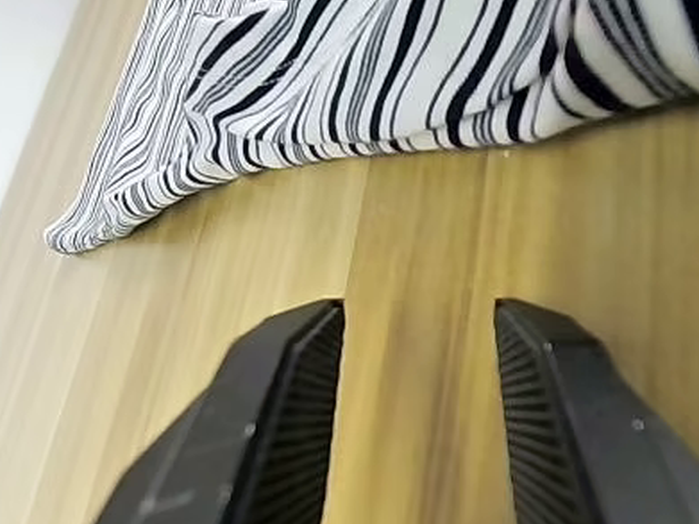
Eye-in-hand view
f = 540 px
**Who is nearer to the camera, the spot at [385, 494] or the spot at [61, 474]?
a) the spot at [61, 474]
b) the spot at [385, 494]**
b

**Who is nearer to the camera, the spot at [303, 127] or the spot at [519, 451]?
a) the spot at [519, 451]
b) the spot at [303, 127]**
a

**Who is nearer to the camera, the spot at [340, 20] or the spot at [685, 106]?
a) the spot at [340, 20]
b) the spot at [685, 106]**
b

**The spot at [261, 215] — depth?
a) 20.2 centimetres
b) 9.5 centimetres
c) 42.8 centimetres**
a

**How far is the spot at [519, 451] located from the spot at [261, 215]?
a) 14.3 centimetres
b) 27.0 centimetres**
a

